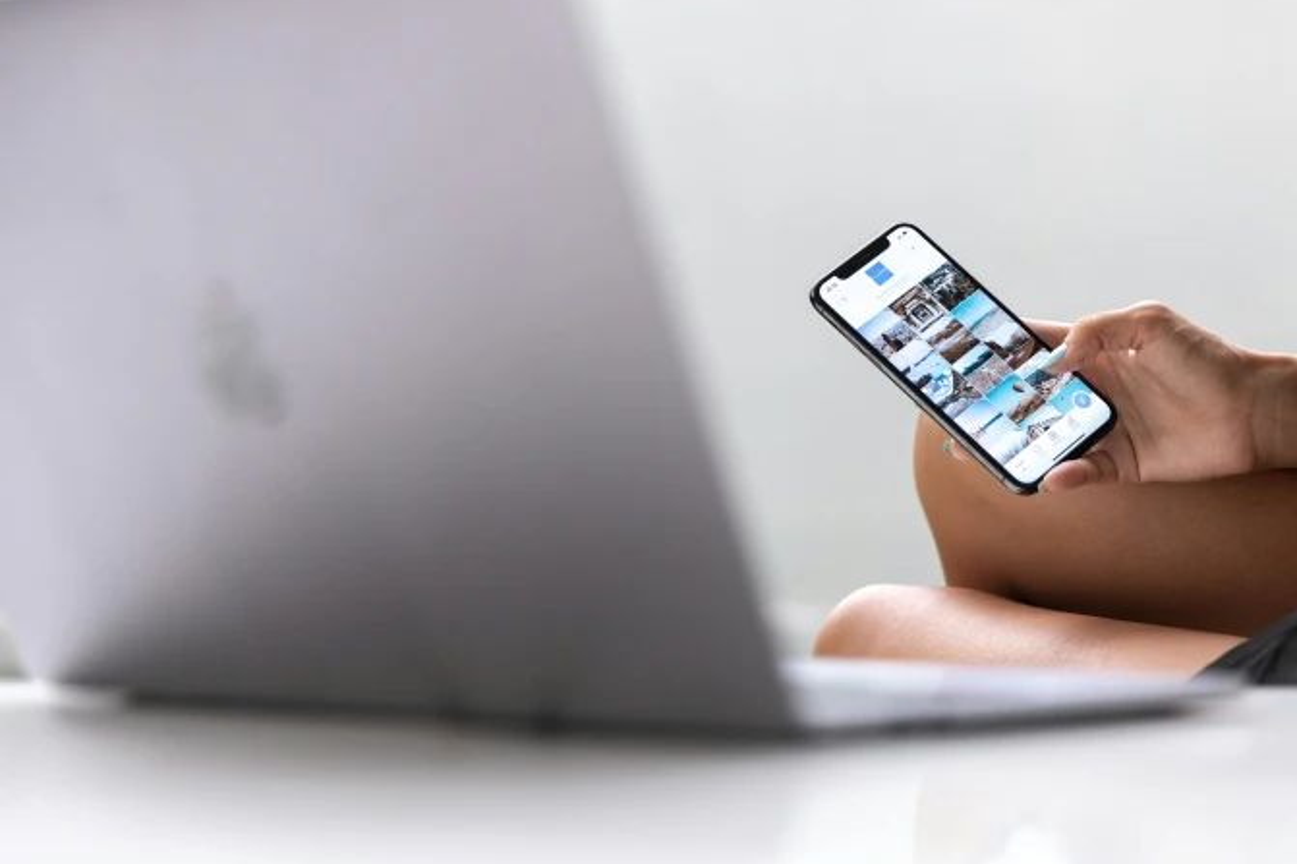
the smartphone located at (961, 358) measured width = 0.057 meters
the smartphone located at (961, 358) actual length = 0.132 meters
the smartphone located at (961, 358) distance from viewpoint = 0.995 meters
